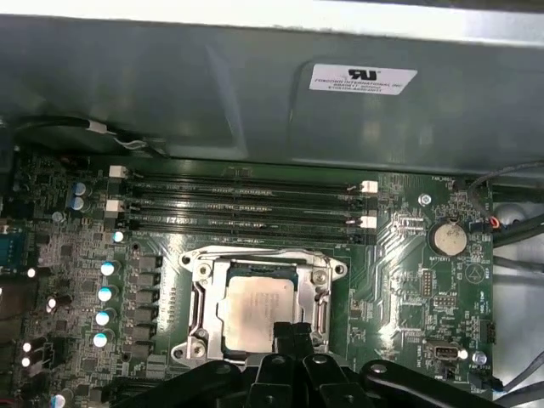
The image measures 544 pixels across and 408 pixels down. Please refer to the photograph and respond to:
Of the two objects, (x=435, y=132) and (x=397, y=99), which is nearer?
(x=397, y=99)

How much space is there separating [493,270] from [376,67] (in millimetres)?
191

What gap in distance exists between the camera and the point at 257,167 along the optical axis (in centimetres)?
21.2

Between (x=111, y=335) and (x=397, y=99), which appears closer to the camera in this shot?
(x=397, y=99)

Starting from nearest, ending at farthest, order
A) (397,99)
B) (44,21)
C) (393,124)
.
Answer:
(44,21)
(397,99)
(393,124)

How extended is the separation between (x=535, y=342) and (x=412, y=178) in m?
0.134

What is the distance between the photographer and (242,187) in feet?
0.688

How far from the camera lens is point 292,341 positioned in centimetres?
13.3

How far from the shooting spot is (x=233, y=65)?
0.330 feet

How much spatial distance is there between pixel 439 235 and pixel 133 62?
0.613 feet

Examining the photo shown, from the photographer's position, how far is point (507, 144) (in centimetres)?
15.2

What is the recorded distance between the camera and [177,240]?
0.208 m

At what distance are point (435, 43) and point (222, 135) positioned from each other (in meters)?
0.121

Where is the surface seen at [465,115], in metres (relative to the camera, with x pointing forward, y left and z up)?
(0.124, -0.072, 0.034)

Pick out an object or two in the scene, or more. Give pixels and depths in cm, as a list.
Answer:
- cpu cover (203, 301): 20.0 cm
- green motherboard (407, 255): 20.8 cm

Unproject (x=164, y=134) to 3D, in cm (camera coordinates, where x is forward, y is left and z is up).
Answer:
(18.0, 5.6, 3.9)

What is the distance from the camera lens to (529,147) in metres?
0.155

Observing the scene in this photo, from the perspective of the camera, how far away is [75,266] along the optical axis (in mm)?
206
